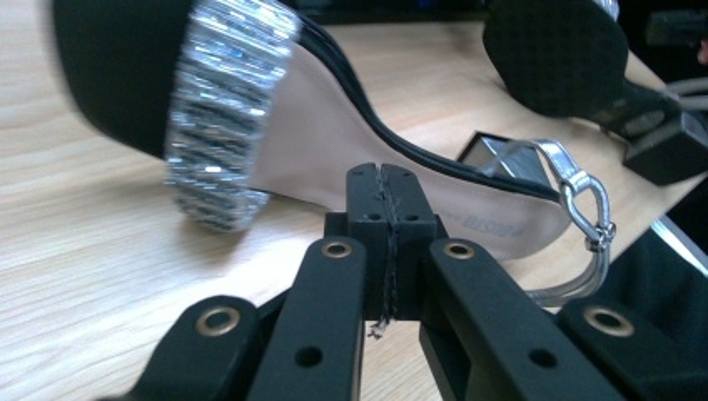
**How far off is pixel (303, 169) from whoever took this picture, in cm? A rough figure will do. Use a full sentence.**
Pixel (303, 169) appears at a camera distance of 18 centimeters.

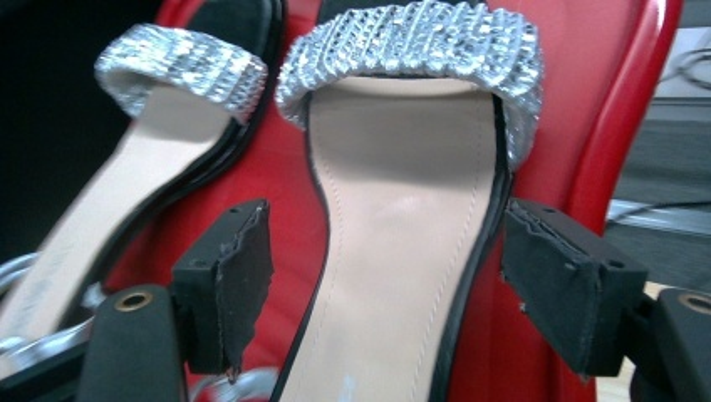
**How far off is pixel (591, 149) from whoever took this picture, in cm? A rough figure will do. Use a full sentence.**
Pixel (591, 149) appears at a camera distance of 13 centimeters.

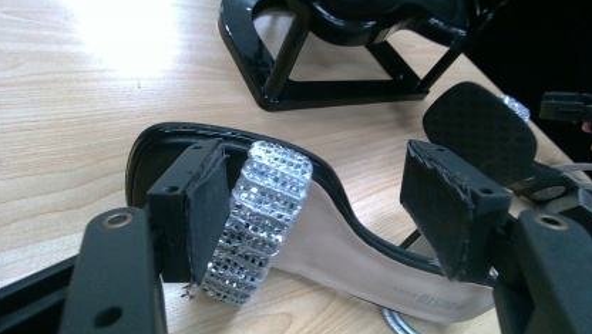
**How far off is pixel (39, 138) from whoever took this picture, in cm? A rough figure will do. Use a full sentence.**
Pixel (39, 138) appears at a camera distance of 20 centimeters.

